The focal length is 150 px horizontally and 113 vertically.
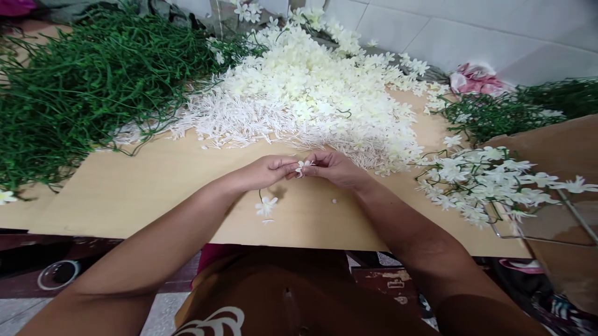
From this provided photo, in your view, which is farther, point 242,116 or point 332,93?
point 332,93

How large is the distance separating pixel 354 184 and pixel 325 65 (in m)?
0.34

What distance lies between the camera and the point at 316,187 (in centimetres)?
26.1

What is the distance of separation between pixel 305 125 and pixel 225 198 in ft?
0.72

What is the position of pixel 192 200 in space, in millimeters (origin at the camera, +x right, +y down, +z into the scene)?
(-127, 52, 182)

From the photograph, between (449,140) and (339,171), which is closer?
(339,171)

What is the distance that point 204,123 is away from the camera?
0.27 m

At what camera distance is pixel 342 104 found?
31.8cm

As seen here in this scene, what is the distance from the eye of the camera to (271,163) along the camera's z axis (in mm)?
201

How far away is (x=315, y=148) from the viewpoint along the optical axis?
0.950 feet

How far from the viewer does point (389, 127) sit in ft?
1.11

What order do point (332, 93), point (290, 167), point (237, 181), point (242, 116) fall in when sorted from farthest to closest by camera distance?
point (332, 93), point (242, 116), point (290, 167), point (237, 181)

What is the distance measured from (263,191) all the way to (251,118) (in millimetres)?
191

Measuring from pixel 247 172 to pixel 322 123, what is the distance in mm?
197

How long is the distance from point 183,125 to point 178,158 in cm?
8.4

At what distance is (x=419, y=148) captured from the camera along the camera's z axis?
31.9 cm

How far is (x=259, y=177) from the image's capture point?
7.47 inches

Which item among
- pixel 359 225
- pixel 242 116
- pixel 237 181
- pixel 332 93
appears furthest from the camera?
pixel 332 93

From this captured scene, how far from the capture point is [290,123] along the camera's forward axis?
11.79 inches

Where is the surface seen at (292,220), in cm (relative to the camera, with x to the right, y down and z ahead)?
(-0.3, 11.2, 23.8)

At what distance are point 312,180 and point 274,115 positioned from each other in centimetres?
18.9

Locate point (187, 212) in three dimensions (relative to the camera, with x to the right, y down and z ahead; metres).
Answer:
(-0.123, 0.067, 0.169)

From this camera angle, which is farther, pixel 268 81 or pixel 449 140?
pixel 449 140
